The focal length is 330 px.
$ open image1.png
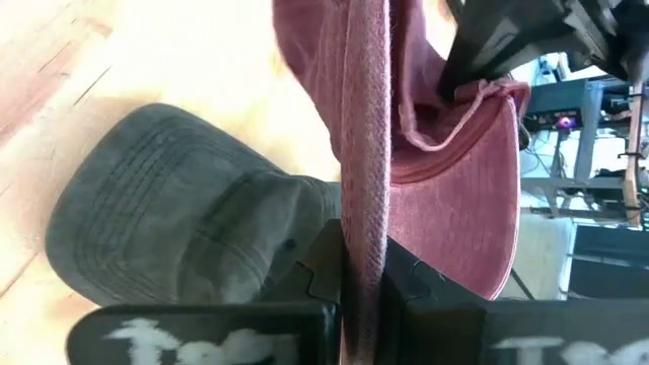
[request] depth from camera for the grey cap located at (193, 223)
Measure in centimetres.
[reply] 21.2 centimetres.
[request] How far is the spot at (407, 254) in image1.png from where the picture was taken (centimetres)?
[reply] 7.8 centimetres.
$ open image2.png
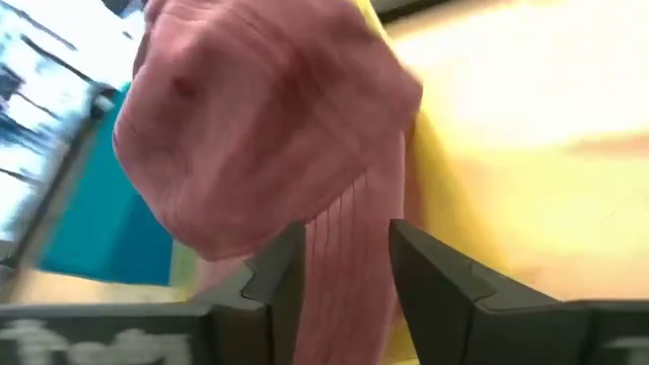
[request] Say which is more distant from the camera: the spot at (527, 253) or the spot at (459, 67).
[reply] The spot at (459, 67).
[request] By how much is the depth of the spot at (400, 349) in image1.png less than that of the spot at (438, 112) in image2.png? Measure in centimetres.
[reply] 17.5 centimetres.
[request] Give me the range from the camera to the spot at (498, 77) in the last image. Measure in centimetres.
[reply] 22.3 centimetres.
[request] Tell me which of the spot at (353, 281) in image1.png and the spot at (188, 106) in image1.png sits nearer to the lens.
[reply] The spot at (353, 281) in image1.png.
